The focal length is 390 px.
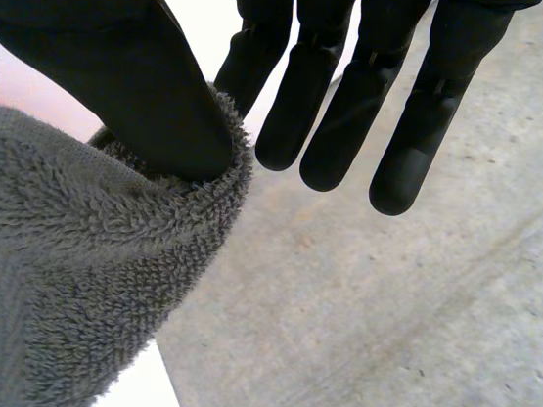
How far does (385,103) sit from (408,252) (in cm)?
37.7

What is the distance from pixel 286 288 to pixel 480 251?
0.37 metres

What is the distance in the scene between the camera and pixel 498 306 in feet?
2.08

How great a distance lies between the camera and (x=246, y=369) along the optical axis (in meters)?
0.76

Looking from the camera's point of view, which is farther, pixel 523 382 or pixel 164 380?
pixel 164 380

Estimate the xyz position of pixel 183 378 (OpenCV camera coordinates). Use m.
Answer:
(-0.183, 0.364, 0.801)

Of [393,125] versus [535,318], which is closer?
[535,318]

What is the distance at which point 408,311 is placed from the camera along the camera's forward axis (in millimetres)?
686

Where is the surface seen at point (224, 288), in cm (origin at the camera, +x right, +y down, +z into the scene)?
(-10.4, 18.7, 85.7)

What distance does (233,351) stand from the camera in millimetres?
783

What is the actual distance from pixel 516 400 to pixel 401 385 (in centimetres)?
16.4

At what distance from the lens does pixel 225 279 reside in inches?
34.13

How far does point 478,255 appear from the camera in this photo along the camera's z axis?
680mm

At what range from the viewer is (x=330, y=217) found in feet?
2.73

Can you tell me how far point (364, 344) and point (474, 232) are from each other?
286 millimetres

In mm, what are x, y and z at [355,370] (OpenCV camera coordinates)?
(148, 294, 678)

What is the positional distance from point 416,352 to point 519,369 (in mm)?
149

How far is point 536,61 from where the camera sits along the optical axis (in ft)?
2.63

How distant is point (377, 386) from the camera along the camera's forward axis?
0.65 metres

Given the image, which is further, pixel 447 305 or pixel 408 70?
pixel 408 70

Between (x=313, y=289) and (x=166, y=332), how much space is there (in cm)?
35.1
